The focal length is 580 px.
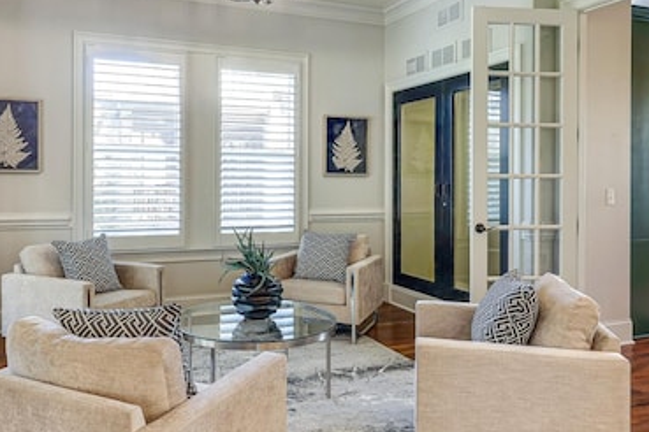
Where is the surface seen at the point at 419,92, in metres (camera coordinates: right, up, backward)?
(0.87, 1.15, -5.44)

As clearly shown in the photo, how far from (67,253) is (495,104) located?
319cm

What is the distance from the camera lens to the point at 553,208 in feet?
13.6

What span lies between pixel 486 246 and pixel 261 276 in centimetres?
153

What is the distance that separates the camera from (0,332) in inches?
174

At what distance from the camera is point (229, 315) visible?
3480 millimetres

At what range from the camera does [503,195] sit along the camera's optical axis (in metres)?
4.31

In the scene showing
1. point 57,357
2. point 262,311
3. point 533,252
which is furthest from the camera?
point 533,252

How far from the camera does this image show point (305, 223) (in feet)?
18.3

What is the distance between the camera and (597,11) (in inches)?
167

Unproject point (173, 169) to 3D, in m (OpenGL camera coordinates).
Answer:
(-1.33, 0.41, -5.03)

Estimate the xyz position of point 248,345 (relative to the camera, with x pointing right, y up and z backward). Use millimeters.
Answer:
(-378, -634, -2885)

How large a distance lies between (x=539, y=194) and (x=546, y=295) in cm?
167

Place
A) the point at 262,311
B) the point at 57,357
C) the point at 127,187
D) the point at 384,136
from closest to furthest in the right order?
the point at 57,357, the point at 262,311, the point at 127,187, the point at 384,136

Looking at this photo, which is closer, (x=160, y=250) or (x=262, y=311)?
(x=262, y=311)

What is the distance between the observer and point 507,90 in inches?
164

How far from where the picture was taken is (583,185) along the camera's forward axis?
13.7ft

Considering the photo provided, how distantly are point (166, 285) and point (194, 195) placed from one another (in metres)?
0.82

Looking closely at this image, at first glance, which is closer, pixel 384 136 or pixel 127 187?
pixel 127 187

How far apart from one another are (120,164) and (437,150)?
2.78 metres

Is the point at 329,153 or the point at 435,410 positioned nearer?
the point at 435,410

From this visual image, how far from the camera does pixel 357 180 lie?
5.85 meters

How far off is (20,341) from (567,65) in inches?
145
